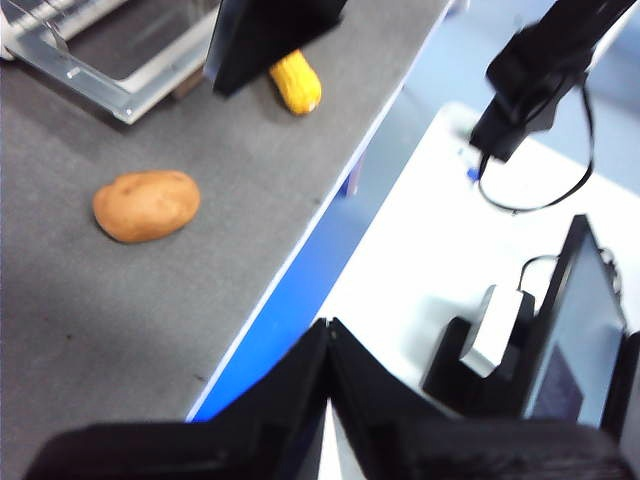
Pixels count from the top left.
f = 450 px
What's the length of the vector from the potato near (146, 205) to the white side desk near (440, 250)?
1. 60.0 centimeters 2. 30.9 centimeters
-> 2
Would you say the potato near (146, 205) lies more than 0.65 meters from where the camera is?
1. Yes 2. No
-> 2
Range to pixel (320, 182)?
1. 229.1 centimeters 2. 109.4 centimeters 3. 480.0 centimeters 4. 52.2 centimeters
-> 4
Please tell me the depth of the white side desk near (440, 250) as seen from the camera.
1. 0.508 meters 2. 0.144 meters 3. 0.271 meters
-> 1
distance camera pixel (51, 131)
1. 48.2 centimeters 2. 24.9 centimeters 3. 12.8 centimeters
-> 1
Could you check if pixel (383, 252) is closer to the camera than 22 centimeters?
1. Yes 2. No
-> 2
